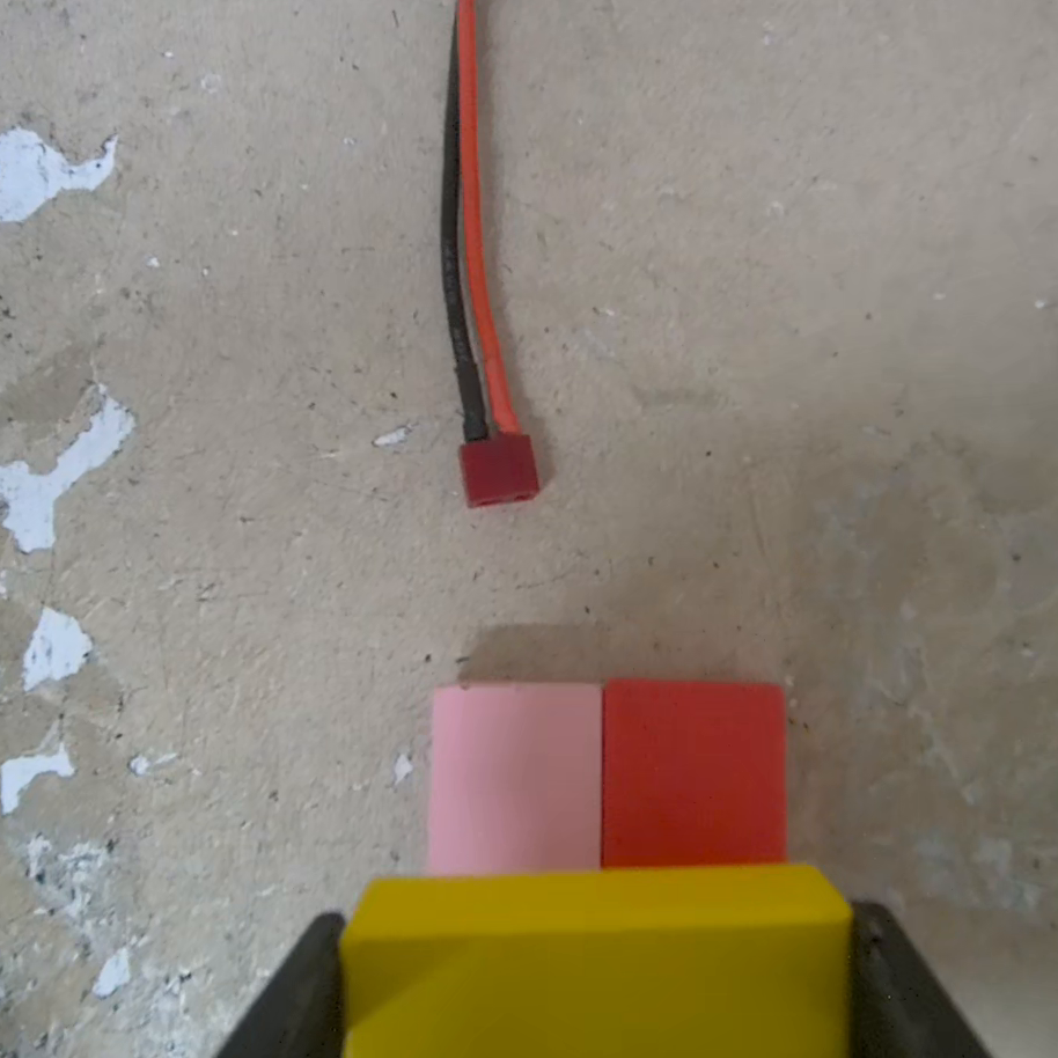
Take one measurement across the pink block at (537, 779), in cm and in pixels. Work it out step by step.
Physical size ≈ 2.8 cm
Edge pixels: (430, 779), (600, 779)
Size in the image = 600 - 430 = 170 px
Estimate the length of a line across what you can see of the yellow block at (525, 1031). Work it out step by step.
Physical size ≈ 5.1 cm
Edge pixels: (346, 1039), (848, 1018)
Size in the image = √((848 - 346)² + (1039 - 1018)²) = 502 px
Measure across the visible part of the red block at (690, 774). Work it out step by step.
Physical size ≈ 2.9 cm
Edge pixels: (602, 774), (785, 774)
Size in the image = 785 - 602 = 183 px
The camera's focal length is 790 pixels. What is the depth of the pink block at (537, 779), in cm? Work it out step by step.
Distance = focal length · physical size / size in the image = 790 · 2.8 / 170 = 13.0 cm
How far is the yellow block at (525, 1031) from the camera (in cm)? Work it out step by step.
Distance = focal length · physical size / size in the image = 790 · 5.1 / 502 = 8.0 cm
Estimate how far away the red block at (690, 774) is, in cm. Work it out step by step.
Distance = focal length · physical size / size in the image = 790 · 2.9 / 183 = 12.5 cm
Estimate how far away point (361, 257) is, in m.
0.16
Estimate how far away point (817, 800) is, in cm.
13.9
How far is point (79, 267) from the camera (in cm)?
16.8
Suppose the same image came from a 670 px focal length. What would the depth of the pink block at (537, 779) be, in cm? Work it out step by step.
Distance = focal length · physical size / size in the image = 670 · 2.8 / 170 = 11.0 cm
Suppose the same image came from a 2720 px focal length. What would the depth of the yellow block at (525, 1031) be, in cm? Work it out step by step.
Distance = focal length · physical size / size in the image = 2720 · 5.1 / 502 = 27.6 cm
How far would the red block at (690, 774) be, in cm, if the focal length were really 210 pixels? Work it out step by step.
Distance = focal length · physical size / size in the image = 210 · 2.9 / 183 = 3.3 cm
